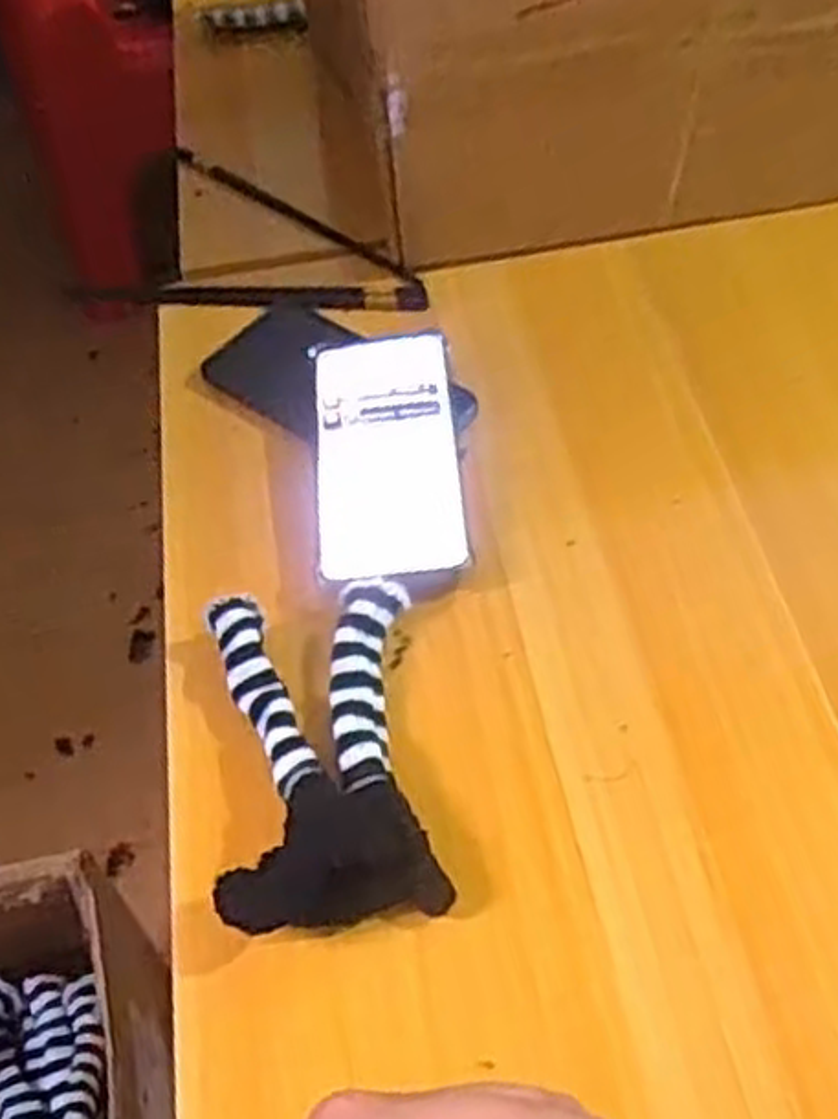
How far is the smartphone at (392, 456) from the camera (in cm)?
63.2
